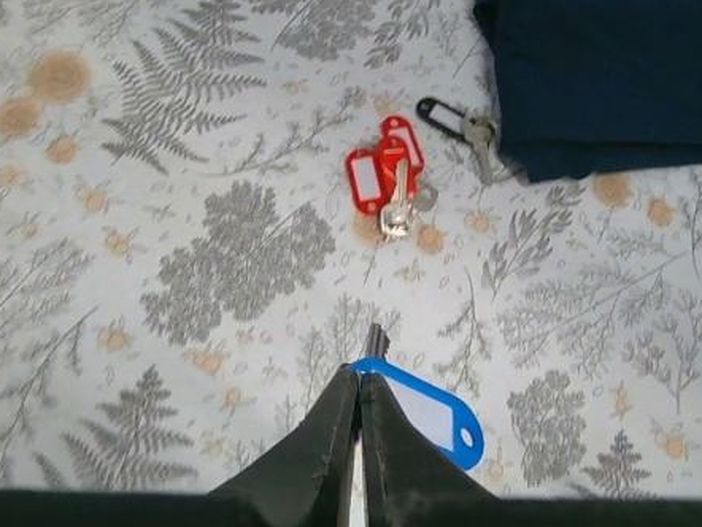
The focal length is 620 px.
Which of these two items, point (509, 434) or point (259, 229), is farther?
point (259, 229)

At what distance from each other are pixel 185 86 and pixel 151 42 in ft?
0.143

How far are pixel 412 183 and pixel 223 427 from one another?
0.203 m

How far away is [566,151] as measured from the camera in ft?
1.419

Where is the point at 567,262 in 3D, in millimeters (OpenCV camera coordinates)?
(150, 0, 424)

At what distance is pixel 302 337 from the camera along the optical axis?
38.9 cm

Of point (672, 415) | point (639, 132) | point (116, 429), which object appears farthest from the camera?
point (639, 132)

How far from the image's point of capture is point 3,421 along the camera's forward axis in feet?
1.169

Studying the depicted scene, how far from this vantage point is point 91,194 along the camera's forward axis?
0.409m

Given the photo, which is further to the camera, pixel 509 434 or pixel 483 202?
pixel 483 202

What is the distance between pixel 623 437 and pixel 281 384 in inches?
8.74

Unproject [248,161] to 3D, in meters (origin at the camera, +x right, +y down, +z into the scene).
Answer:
(-0.069, -0.069, 0.427)

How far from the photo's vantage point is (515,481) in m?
0.371

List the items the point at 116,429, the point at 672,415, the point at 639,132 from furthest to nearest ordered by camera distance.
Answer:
the point at 639,132, the point at 672,415, the point at 116,429

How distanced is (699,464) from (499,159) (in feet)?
0.804

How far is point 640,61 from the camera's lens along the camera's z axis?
0.457 m

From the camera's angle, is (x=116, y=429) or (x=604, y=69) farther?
(x=604, y=69)

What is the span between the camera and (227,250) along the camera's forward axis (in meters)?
0.404

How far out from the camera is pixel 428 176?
436 mm

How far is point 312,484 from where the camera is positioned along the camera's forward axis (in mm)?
80

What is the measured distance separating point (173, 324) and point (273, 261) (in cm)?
7.5

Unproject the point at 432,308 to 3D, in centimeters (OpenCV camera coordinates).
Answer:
(5.4, 3.0, 40.3)

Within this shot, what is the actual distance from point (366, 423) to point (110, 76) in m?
0.402
